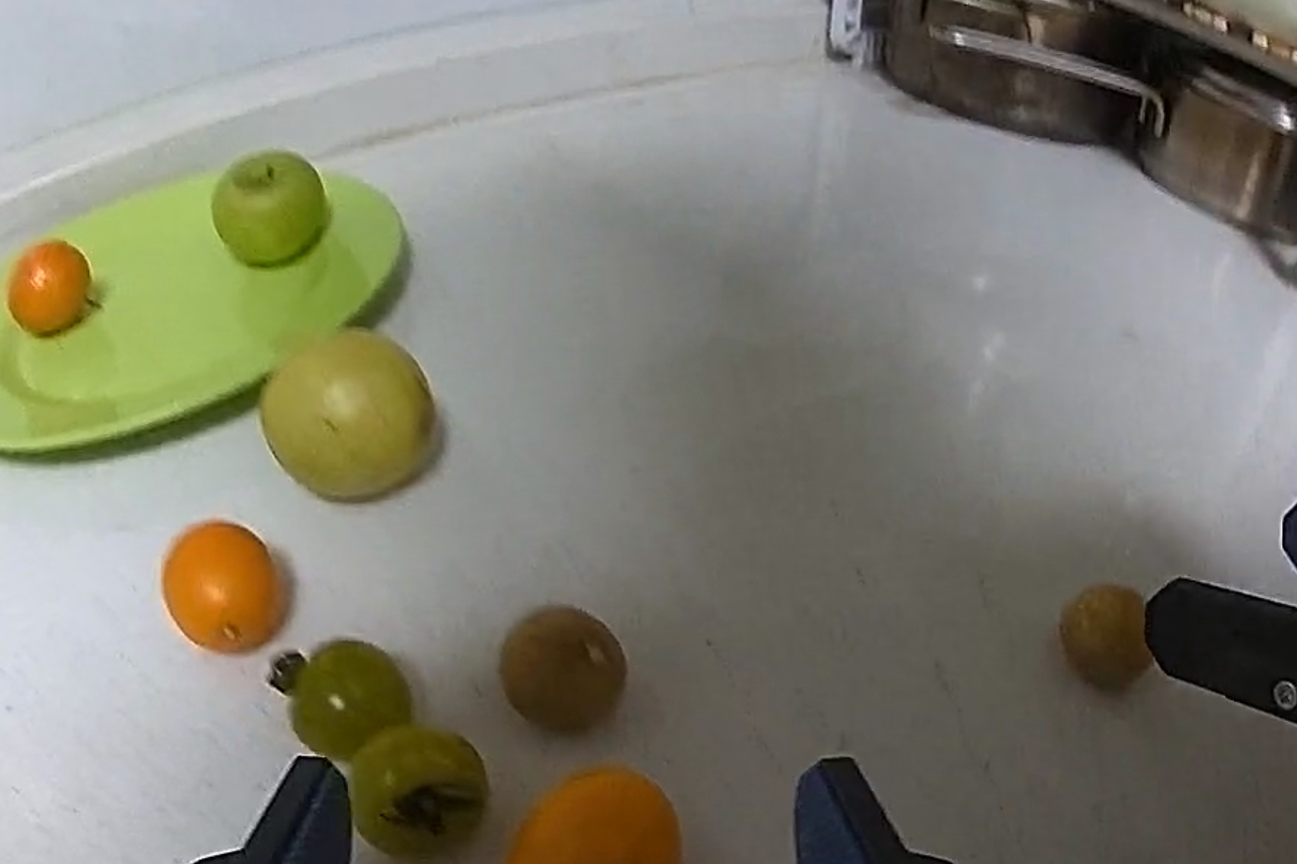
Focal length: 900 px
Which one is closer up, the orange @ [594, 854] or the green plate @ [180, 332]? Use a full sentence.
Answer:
Out of the orange @ [594, 854] and the green plate @ [180, 332], closest to the camera is the orange.
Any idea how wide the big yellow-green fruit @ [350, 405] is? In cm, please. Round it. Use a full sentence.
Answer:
The breadth of the big yellow-green fruit @ [350, 405] is about 5 centimetres.
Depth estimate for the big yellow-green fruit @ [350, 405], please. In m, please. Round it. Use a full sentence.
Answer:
The range from the camera to the big yellow-green fruit @ [350, 405] is 0.24 metres.
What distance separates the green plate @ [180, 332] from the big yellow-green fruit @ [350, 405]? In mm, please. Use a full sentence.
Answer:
From the green plate @ [180, 332] to the big yellow-green fruit @ [350, 405] it is 147 millimetres.
